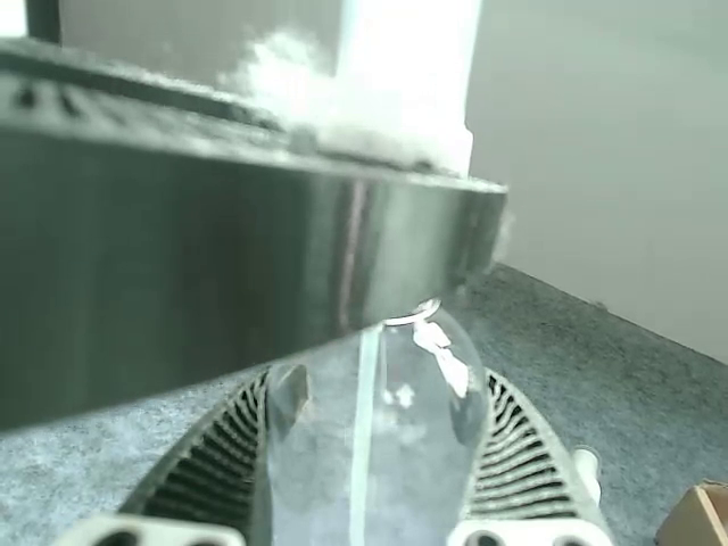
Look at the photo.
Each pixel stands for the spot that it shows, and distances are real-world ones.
Going straight from the spot at pixel (146, 458) to the spot at pixel (652, 374) covers 344mm.
Judging by eye, the spot at pixel (491, 320) is 395mm from the camera.
The picture puts the spot at pixel (636, 336) at a depth of 423mm.
Between the spot at pixel (146, 458) and the spot at pixel (652, 374), the greater distance from the camera belongs to the spot at pixel (652, 374).
In this image, the depth of the spot at pixel (681, 214) is roughly 396mm.
Measured point to point, the spot at pixel (636, 336) and the spot at pixel (681, 214) are 103mm apart.
From the viewpoint of this photo, the spot at pixel (290, 19) is 487mm away.
